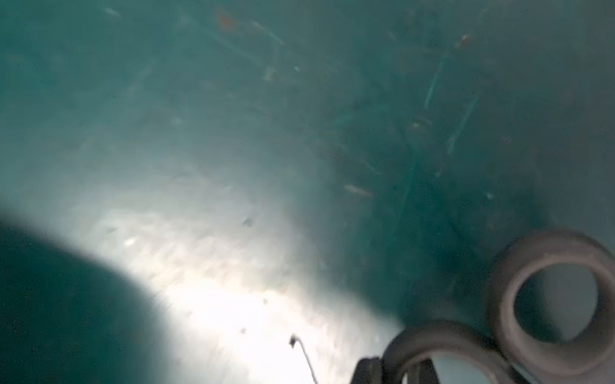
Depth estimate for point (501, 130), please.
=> 9.4 cm
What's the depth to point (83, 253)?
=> 11.8 cm
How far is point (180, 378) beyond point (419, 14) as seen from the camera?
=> 3.2 cm
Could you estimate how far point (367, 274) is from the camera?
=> 10.8 cm
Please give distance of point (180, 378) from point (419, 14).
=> 11.7 cm
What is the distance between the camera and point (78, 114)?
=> 10.9 cm
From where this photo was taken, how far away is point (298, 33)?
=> 9.6 cm
